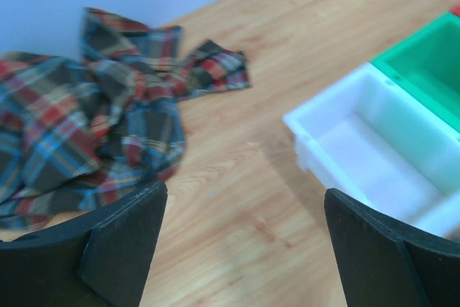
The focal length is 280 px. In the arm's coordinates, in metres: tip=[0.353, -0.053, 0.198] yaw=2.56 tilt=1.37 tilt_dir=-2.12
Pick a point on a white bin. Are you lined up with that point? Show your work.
White bin: at (379, 149)
Going straight down, the gripper lands at: (274, 250)
Offset right in the picture: about 0.133 m
Offset up in the picture: about 0.118 m
Picture right, in the arm's axes = (cos(yaw), sin(yaw)) = (cos(2.56), sin(2.56)) = (-0.836, 0.549)
Picture up, in the arm's axes = (-sin(yaw), cos(yaw)) = (-0.549, -0.836)
Move = offset right * picture right + offset up * picture up = 0.133 * (-0.836, 0.549) + 0.118 * (-0.549, -0.836) = (-0.176, -0.026) m
Target = tip + move = (0.353, -0.053) + (-0.176, -0.026) = (0.177, -0.079) m
Length of the move = sqrt((-0.176)^2 + (-0.026)^2) = 0.178 m
Lined up (within 0.02 m)? 0.178 >= 0.02, so no
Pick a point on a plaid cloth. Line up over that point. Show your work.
Plaid cloth: at (78, 135)
Going straight down, the gripper lands at: (274, 250)
Offset right in the picture: about -0.240 m
Offset up in the picture: about 0.131 m
Picture right, in the arm's axes = (cos(yaw), sin(yaw)) = (cos(2.56), sin(2.56)) = (-0.836, 0.549)
Picture up, in the arm's axes = (-sin(yaw), cos(yaw)) = (-0.549, -0.836)
Move = offset right * picture right + offset up * picture up = -0.240 * (-0.836, 0.549) + 0.131 * (-0.549, -0.836) = (0.129, -0.241) m
Target = tip + move = (0.353, -0.053) + (0.129, -0.241) = (0.482, -0.294) m
Length of the move = sqrt(0.129^2 + (-0.241)^2) = 0.273 m
Lined up before moving (within 0.02 m)? 0.273 >= 0.02, so no
